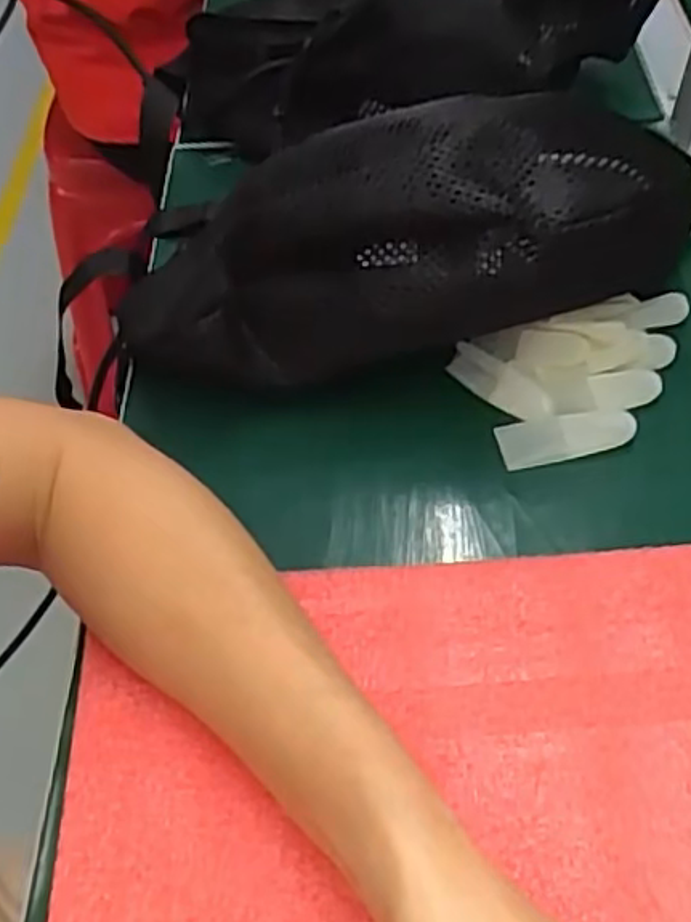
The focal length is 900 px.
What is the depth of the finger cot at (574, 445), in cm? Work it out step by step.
Endpoints: (499, 450), (637, 423)
Real size ≈ 6.2 cm
Size in the image = √((637 − 499)² + (450 − 423)²) = 141 px
Depth = focal length × real size / size in the image = 900 × 6.2 / 141 = 39.6 cm
